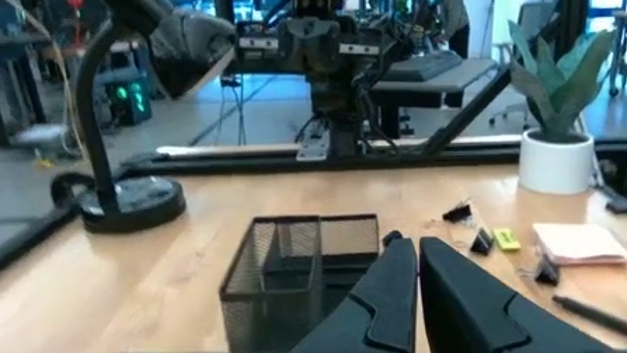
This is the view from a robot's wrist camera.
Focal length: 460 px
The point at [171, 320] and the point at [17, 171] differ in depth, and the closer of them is the point at [171, 320].
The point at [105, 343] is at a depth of 393 mm.
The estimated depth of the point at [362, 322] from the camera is 65 mm.
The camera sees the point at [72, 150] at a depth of 3980 mm.
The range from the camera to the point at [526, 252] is 458 mm.
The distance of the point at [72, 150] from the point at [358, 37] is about 3952 mm.
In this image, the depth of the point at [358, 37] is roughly 582 mm.
